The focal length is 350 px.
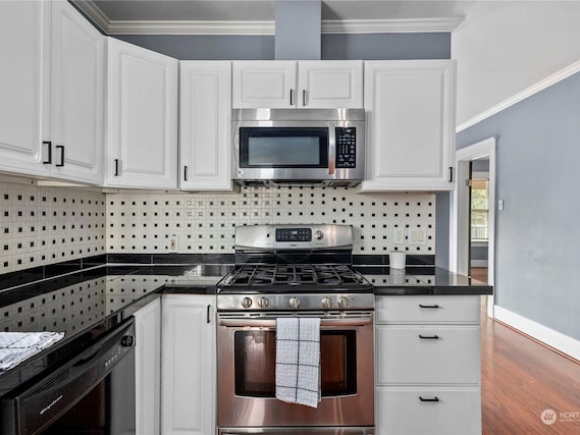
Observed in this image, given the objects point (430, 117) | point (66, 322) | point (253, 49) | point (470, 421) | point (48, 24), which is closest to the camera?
point (66, 322)

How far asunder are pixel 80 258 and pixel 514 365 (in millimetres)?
3393

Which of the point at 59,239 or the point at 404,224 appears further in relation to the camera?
the point at 404,224

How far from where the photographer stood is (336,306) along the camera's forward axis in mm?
1655

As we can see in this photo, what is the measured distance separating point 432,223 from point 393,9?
1.37 metres

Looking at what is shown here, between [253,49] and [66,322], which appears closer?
[66,322]

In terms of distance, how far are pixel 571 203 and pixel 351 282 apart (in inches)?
107

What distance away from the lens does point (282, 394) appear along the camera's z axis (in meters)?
1.62

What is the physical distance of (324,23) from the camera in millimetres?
2312

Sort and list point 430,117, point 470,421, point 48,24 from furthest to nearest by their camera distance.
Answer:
point 430,117 > point 470,421 > point 48,24

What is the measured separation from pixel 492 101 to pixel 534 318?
97.7 inches

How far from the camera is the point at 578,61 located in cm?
307

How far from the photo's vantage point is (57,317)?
47.3 inches

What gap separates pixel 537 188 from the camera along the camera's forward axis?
361cm

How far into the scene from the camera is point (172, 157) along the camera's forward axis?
2.01 m

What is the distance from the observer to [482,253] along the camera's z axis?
27.5ft

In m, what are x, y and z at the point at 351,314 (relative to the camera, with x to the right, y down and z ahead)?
(0.29, 0.46, 1.66)

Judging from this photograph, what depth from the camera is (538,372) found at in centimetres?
283

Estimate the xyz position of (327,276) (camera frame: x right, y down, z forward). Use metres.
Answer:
(0.20, 0.32, 1.88)

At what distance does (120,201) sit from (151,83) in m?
0.84

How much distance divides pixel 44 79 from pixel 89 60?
1.21 feet

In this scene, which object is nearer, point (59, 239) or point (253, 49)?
point (59, 239)

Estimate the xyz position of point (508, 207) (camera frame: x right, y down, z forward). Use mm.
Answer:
(2547, -119, 4105)
